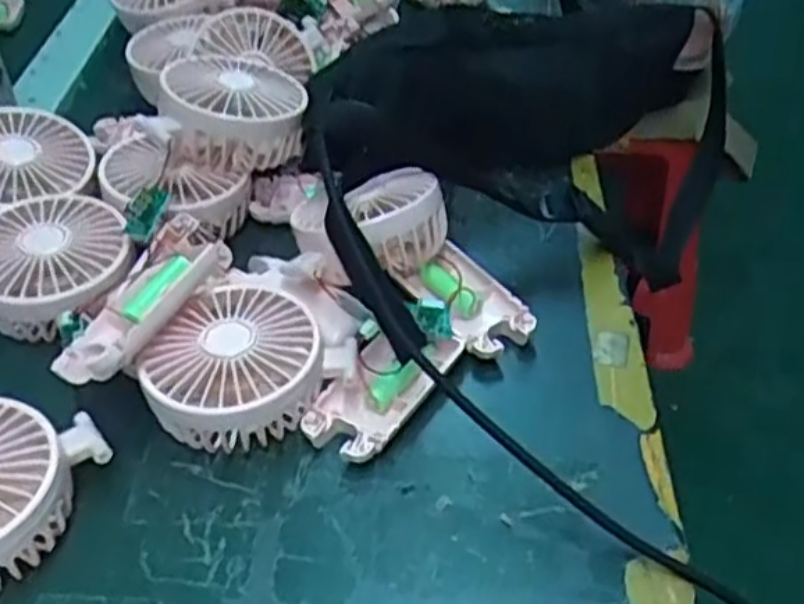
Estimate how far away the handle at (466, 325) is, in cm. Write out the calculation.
Opposite edges: (436, 254), (527, 344)
Physical size ≈ 7.2 cm
Size in the image = √((527 - 436)² + (344 - 254)²) = 128 px
Focal length ≈ 860 px
Distance from the camera = focal length × physical size / size in the image = 860 × 7.2 / 128 = 48.4 cm
